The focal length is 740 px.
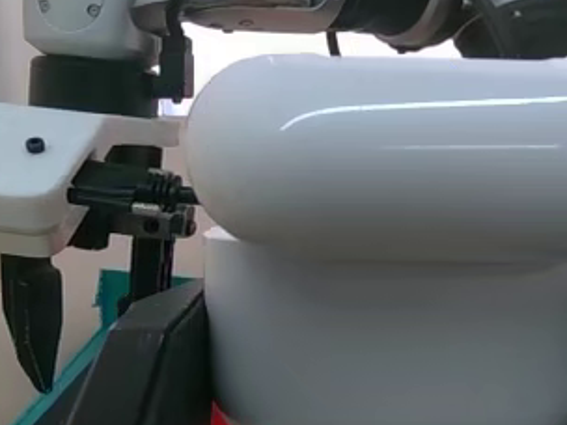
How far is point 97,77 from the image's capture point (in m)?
0.265

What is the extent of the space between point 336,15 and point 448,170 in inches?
9.70

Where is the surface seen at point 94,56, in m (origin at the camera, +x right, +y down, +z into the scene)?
(-0.067, -0.055, 0.264)

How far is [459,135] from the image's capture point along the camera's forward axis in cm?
7.1

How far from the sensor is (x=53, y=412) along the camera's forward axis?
2.70 inches

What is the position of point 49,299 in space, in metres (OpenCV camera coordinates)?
(-0.089, 0.034, 0.280)

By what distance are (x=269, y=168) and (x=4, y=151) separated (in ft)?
0.535

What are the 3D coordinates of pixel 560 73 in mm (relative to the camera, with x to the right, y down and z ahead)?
(28, -14, 73)

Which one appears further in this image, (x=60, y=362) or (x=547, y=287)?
(x=60, y=362)

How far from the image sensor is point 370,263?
81 millimetres

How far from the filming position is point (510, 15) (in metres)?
0.313

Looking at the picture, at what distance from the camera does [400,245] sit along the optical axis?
0.247ft

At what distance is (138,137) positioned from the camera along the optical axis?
0.839ft

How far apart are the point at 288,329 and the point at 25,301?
0.211 metres

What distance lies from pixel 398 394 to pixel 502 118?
0.035m

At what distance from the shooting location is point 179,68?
0.275 m

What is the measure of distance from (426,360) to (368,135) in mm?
29

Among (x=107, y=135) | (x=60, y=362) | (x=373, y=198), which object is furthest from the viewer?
(x=60, y=362)

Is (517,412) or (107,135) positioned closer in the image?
(517,412)

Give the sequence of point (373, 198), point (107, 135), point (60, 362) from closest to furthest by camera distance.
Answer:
point (373, 198), point (107, 135), point (60, 362)

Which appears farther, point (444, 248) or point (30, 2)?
point (30, 2)

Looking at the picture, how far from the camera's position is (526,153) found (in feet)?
0.230
